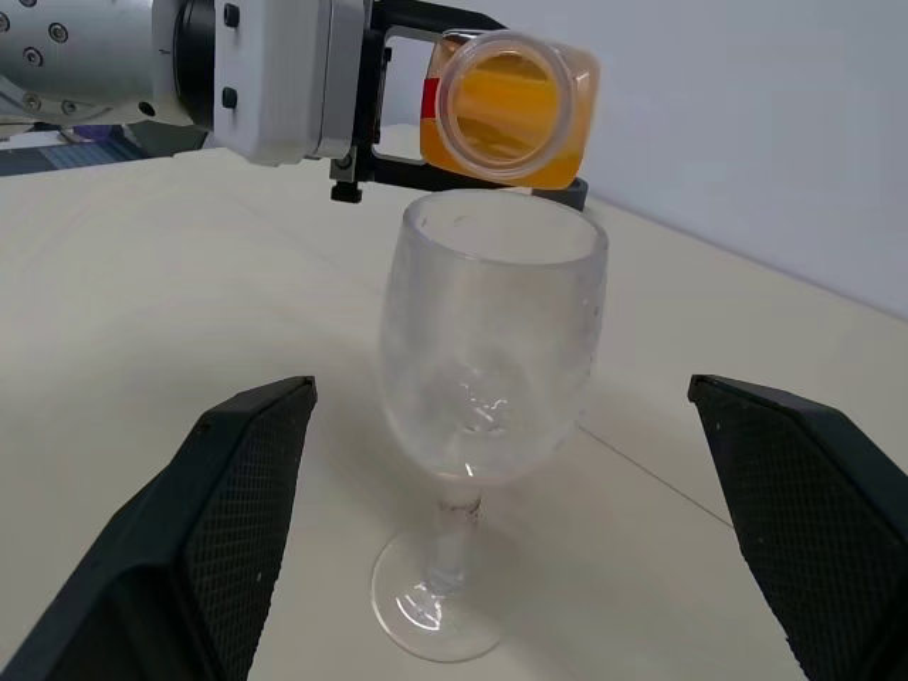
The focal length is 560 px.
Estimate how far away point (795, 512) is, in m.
0.073
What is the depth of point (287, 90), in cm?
15.9
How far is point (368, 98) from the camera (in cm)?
17.4
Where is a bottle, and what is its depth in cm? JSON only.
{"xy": [480, 107], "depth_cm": 15.6}
